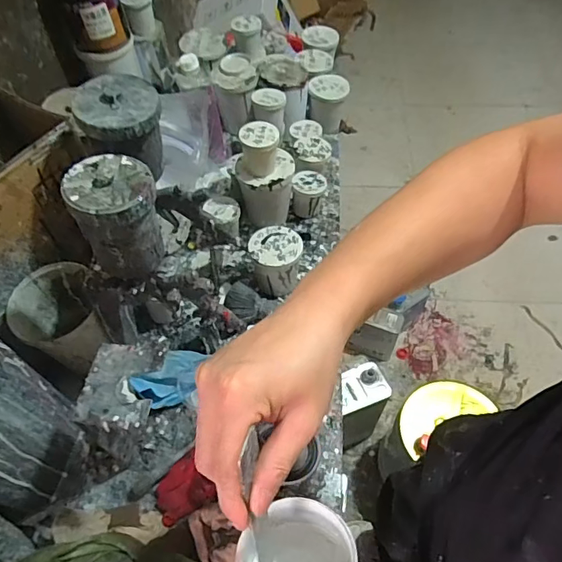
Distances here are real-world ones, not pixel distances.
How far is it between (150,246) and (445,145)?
5.660 feet

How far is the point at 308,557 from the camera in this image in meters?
0.387

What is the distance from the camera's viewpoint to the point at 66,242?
0.736 meters

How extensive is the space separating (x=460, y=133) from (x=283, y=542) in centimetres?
196.0

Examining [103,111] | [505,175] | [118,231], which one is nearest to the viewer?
[505,175]

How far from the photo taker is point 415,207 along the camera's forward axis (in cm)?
34.3

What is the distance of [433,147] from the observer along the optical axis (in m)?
1.960

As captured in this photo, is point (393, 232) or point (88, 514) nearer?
point (393, 232)

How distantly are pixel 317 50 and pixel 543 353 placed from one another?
110.8cm

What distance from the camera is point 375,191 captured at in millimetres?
1861

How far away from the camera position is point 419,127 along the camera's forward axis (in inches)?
79.39

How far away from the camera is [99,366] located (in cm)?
53.5

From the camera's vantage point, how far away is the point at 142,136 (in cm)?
59.9

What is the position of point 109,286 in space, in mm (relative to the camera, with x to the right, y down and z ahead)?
(-222, 11, 604)

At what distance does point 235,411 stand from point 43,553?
0.464m

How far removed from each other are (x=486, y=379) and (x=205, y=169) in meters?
1.059

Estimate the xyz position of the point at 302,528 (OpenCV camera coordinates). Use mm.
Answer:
(20, 223, 393)

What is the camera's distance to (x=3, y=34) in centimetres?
75.4

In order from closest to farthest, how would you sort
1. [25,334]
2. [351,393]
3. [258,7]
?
[25,334] → [351,393] → [258,7]

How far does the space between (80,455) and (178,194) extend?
42.0 cm

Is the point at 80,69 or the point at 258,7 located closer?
the point at 80,69

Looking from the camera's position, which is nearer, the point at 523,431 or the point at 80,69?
the point at 523,431

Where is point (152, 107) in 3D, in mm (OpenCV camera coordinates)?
(-156, -207, 596)
